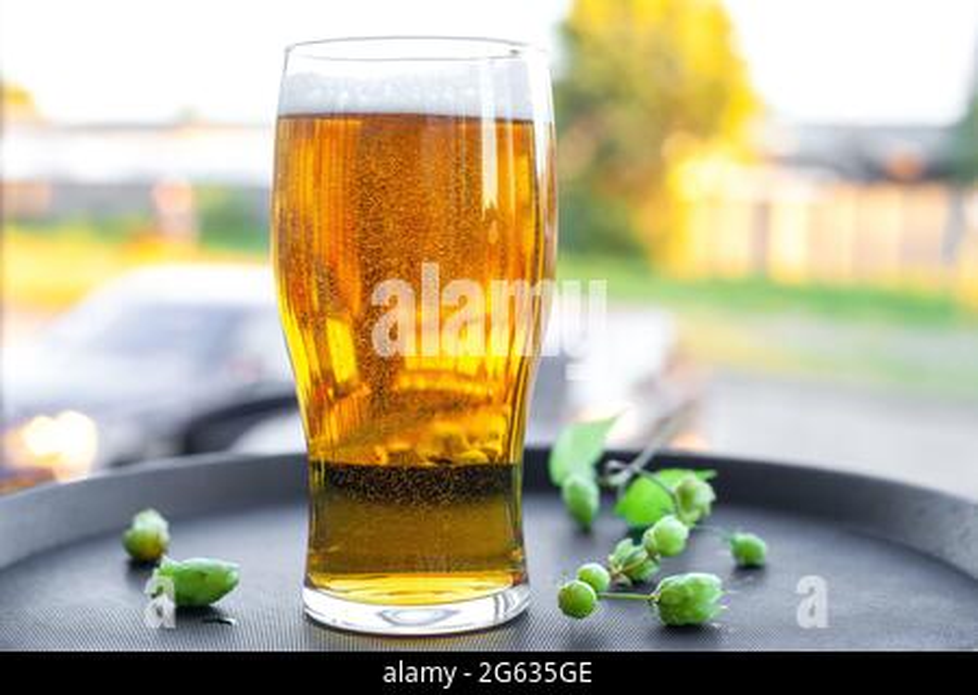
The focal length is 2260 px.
Query: I'd like to know the width of the glass of beer located at (416,320).
Result: 0.068 metres
Query: Could you tell me the width of the green hop cone located at (194,580)?
Result: 0.012 metres
Query: Between the green hop cone located at (194,580) and the glass of beer located at (416,320), which object is physically bigger?
Result: the glass of beer
